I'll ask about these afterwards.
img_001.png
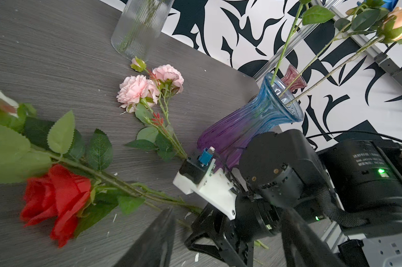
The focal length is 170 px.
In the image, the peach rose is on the left.
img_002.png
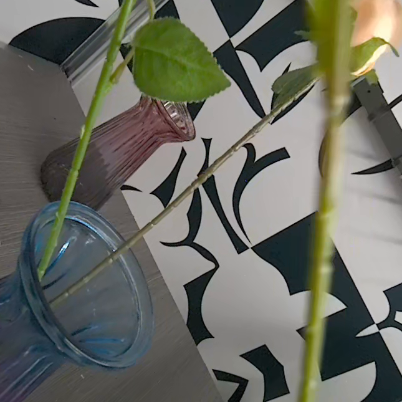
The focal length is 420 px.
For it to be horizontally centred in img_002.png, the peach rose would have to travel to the left.
